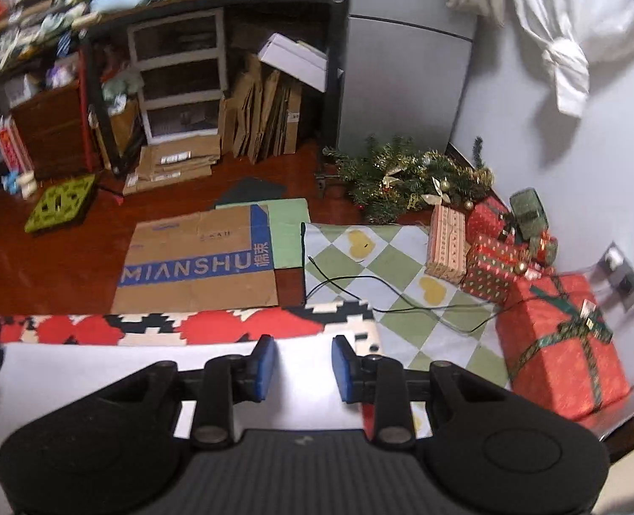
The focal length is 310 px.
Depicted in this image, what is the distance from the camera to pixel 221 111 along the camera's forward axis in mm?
1260

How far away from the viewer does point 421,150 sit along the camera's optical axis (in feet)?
4.17

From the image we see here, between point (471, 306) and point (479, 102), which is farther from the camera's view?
point (479, 102)

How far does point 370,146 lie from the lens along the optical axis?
1114mm

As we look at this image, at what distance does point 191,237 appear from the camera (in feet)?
3.04

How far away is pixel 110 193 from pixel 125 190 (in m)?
0.08

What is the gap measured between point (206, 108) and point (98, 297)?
1.05 meters

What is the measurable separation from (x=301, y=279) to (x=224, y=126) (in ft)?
2.73

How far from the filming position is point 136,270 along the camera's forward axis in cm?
82.9

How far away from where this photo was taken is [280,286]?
0.82m

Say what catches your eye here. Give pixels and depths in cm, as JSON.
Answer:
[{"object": "flattened cardboard box", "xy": [197, 267], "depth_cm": 84.4}, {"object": "green checked mat", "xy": [399, 277], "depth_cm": 87.5}, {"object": "white cloth", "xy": [103, 369], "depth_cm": 12.6}]

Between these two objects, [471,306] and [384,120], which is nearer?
[471,306]

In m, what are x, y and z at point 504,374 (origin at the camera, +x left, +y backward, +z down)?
(-0.490, -0.669, 0.298)

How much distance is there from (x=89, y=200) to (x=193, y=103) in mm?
682

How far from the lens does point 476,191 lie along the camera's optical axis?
1.09 meters

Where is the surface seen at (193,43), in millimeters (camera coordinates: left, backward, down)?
(545, -1104, -981)

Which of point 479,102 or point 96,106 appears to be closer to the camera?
point 96,106

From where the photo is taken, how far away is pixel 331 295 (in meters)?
0.82
